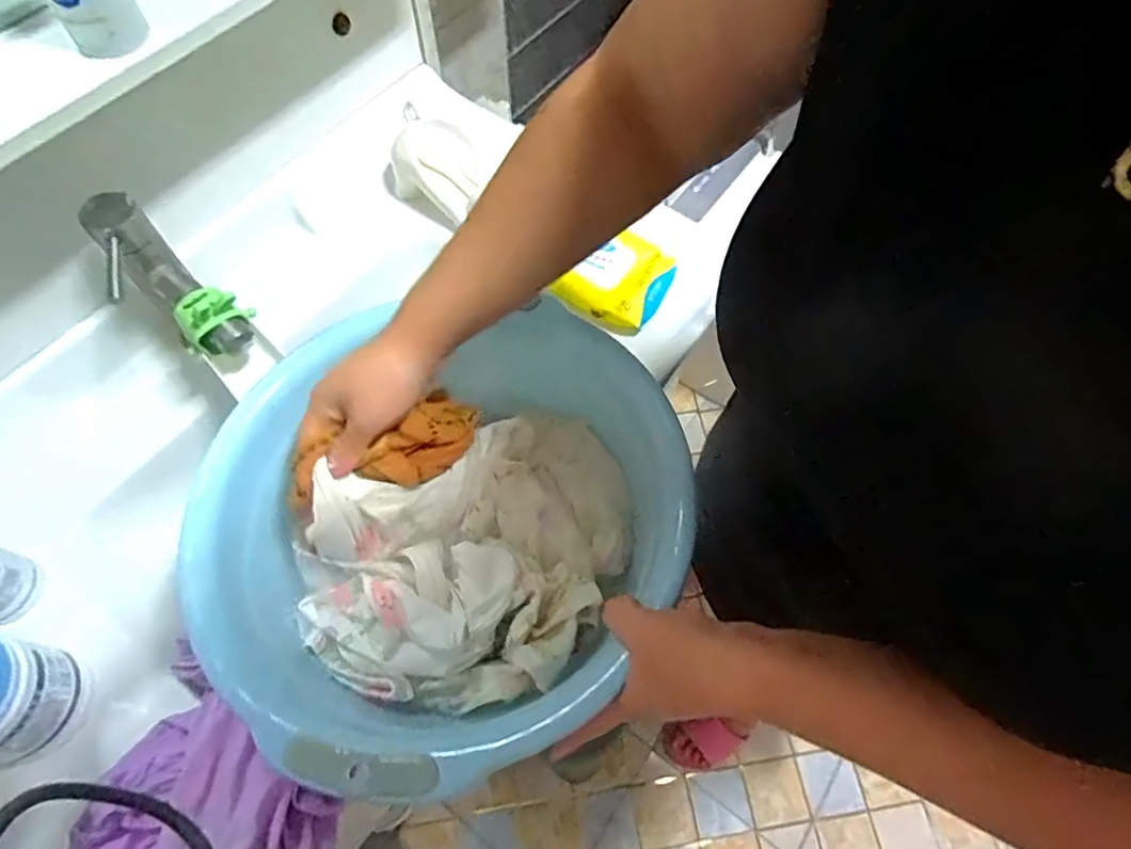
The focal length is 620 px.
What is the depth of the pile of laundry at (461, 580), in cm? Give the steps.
Opposite edges: (293, 548), (631, 548)
Actual span: about 24.8 cm
Span in the image = 631 - 293 = 338 px
Depth = focal length * actual span / span in the image = 620 * 24.8 / 338 = 45.5 cm
